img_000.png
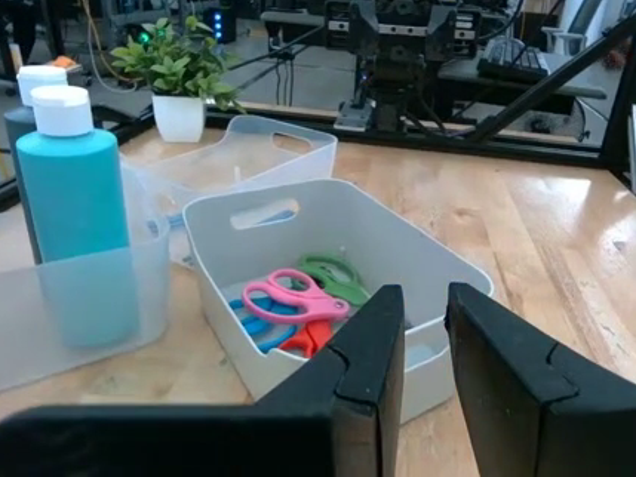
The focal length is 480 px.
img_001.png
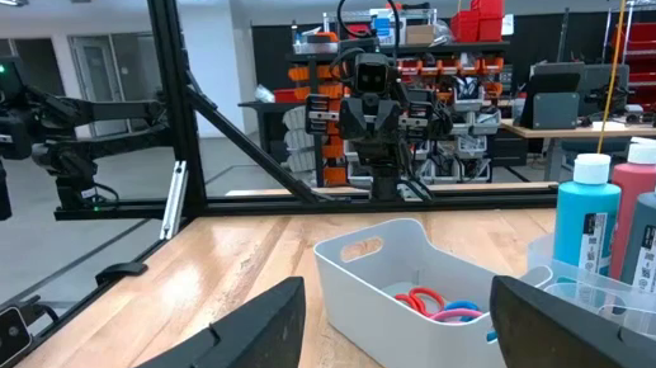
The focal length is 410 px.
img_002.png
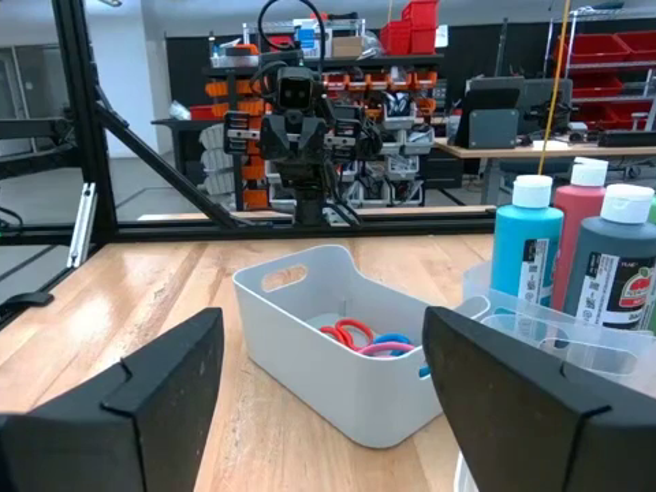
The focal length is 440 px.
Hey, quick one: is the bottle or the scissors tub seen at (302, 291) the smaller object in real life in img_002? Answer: the bottle
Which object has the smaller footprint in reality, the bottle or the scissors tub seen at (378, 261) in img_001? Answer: the bottle
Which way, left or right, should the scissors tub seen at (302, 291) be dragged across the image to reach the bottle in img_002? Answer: right
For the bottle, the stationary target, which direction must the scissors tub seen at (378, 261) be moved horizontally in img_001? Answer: right
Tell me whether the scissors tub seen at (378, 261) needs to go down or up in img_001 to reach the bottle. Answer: up
